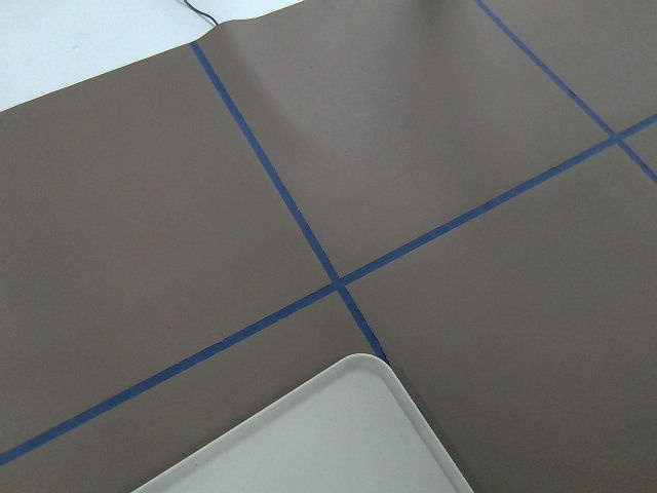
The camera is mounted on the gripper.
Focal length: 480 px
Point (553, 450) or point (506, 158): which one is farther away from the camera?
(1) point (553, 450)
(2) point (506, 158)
2
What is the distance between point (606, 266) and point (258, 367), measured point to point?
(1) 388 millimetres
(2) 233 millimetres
1
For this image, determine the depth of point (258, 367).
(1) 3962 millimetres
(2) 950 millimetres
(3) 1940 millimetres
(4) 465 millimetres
4
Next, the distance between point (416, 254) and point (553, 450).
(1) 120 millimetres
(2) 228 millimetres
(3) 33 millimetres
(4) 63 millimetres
2
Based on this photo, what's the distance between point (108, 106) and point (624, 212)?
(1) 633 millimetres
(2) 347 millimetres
1
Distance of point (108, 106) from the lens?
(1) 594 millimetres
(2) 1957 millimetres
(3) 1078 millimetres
1
